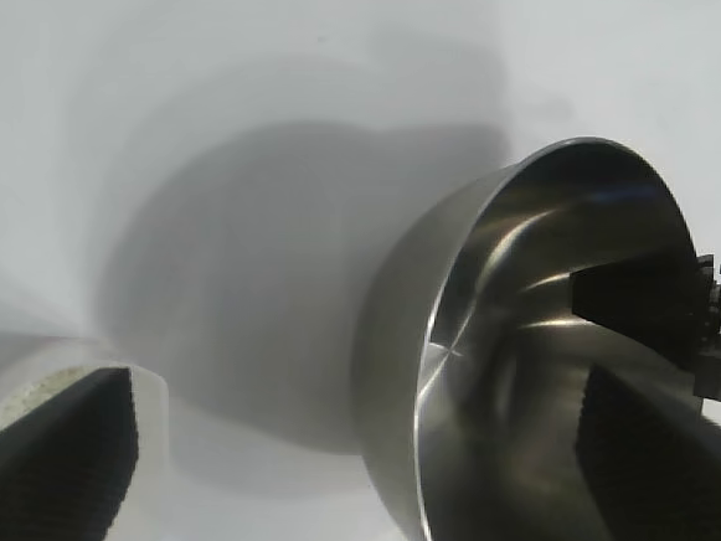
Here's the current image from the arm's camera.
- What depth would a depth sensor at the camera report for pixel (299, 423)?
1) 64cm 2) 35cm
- 2
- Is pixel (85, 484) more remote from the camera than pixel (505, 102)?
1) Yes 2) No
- 2
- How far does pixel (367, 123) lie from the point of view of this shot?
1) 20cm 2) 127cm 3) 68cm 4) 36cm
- 4
